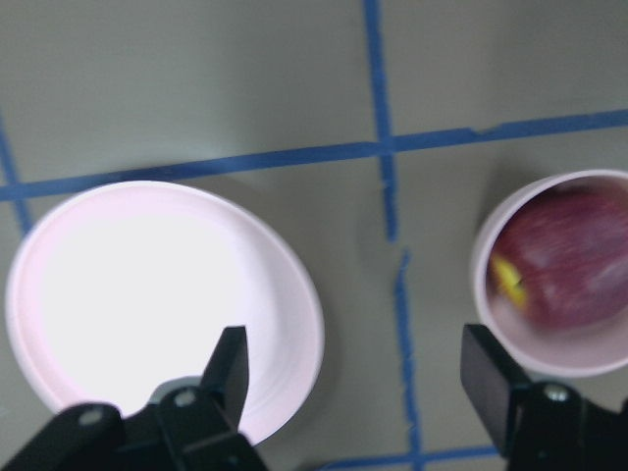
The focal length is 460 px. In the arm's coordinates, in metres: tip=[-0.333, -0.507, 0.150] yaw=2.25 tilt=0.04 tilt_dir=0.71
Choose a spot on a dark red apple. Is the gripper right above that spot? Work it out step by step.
Dark red apple: at (559, 255)
Where the gripper would land: (344, 239)
Error right in the image: about 0.110 m
Error up in the image: about 0.006 m (measured in the arm's xy plane; from this camera angle, the point appears below the landing spot)
Image right, in the arm's axes = (cos(yaw), sin(yaw)) = (cos(2.25), sin(2.25)) = (-0.628, 0.778)
Image up, in the arm's axes = (-sin(yaw), cos(yaw)) = (-0.778, -0.628)
Move = error right * image right + error up * image up = 0.110 * (-0.628, 0.778) + 0.006 * (-0.778, -0.628) = (-0.074, 0.082) m
Goal = tip + move = (-0.333, -0.507) + (-0.074, 0.082) = (-0.407, -0.425) m
Distance to move = sqrt((-0.074)^2 + 0.082^2) = 0.110 m
Lined up (within 0.02 m)? 0.110 >= 0.02, so no
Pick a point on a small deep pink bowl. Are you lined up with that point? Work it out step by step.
Small deep pink bowl: at (590, 350)
Where the gripper would land: (344, 239)
Error right in the image: about 0.144 m
Error up in the image: about -0.059 m
Image right, in the arm's axes = (cos(yaw), sin(yaw)) = (cos(2.25), sin(2.25)) = (-0.628, 0.778)
Image up, in the arm's axes = (-sin(yaw), cos(yaw)) = (-0.778, -0.628)
Move = error right * image right + error up * image up = 0.144 * (-0.628, 0.778) + (-0.059) * (-0.778, -0.628) = (-0.045, 0.149) m
Goal = tip + move = (-0.333, -0.507) + (-0.045, 0.149) = (-0.378, -0.358) m
Distance to move = sqrt((-0.045)^2 + 0.149^2) = 0.156 m
Lined up (within 0.02 m)? 0.156 >= 0.02, so no
